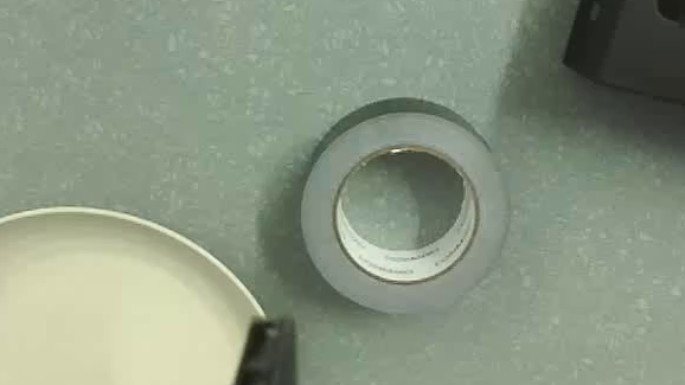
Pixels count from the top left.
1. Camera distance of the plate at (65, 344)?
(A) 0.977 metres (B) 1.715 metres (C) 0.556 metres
C
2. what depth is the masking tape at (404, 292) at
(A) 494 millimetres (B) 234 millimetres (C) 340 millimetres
A
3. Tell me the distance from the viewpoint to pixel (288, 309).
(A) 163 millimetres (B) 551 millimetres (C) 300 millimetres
B
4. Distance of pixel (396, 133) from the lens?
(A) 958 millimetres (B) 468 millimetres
B
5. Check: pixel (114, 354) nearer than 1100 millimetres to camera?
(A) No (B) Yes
B
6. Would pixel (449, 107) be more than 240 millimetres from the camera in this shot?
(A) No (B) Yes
B
